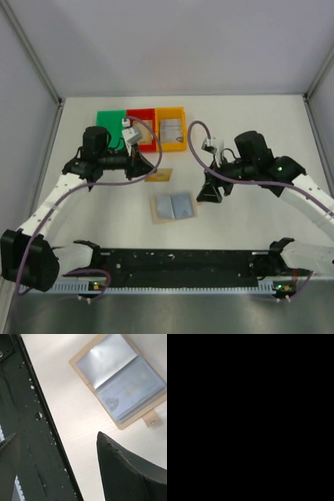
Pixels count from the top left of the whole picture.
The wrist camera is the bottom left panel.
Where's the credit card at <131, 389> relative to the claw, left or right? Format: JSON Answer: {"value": "right"}
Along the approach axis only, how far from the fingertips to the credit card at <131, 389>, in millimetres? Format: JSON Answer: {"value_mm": 152}
